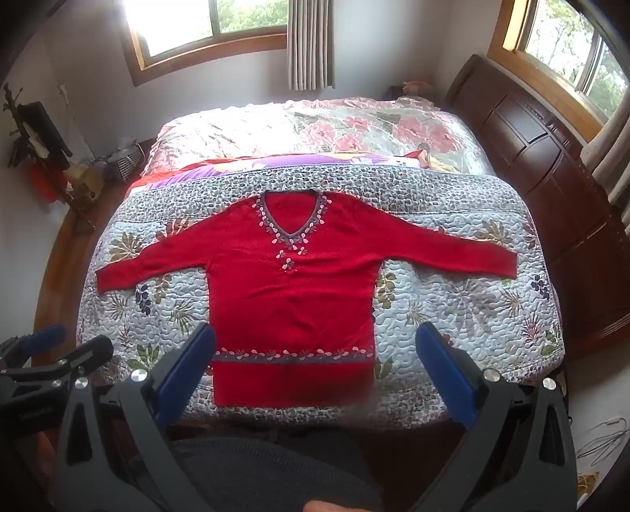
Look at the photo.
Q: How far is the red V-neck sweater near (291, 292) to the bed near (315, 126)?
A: The distance of the red V-neck sweater near (291, 292) from the bed near (315, 126) is about 104.9 cm.
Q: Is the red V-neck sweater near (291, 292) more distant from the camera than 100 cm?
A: No.
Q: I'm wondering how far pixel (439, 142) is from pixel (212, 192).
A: Pixel (212, 192) and pixel (439, 142) sit about 110.8 cm from each other.
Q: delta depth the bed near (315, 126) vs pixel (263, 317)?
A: Depth-wise, the bed near (315, 126) exceeds pixel (263, 317) by 67.0 cm.
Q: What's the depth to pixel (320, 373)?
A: Pixel (320, 373) sits 50.0 cm from the camera.
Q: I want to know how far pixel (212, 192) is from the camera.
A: Pixel (212, 192) lies at roughly 70.4 cm from the camera.
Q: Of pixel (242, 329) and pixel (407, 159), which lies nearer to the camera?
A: Of pixel (407, 159) and pixel (242, 329), the one nearer the lens is pixel (242, 329).
